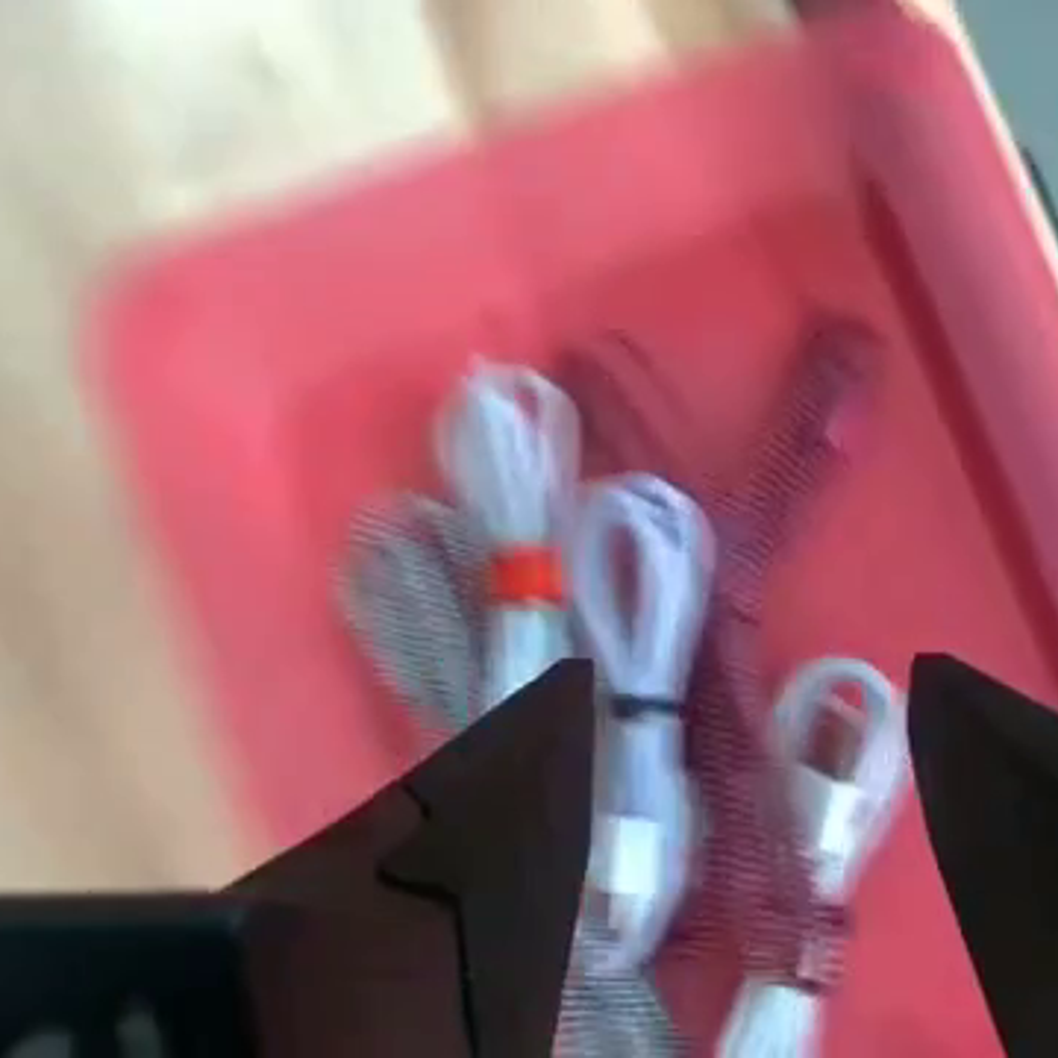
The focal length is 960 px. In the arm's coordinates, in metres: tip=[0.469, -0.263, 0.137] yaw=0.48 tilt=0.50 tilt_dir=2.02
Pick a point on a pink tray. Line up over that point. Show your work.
Pink tray: pixel (794, 180)
Spot straight below the gripper: (703, 682)
Error right in the image ≈ 0.025 m
Error up in the image ≈ 0.132 m
Image right, in the arm's axes = (cos(yaw), sin(yaw)) = (cos(0.48), sin(0.48)) = (0.887, 0.462)
Image up, in the arm's axes = (-sin(yaw), cos(yaw)) = (-0.462, 0.887)
Move = error right × image right + error up × image up = 0.025 × (0.887, 0.462) + 0.132 × (-0.462, 0.887) = (-0.039, 0.129) m
Goal = tip + move = (0.469, -0.263) + (-0.039, 0.129) = (0.430, -0.134) m
Distance to move = √((-0.039)² + 0.129²) = 0.135 m
Lined up before moving (within 0.02 m)? 0.135 ≥ 0.02, so no
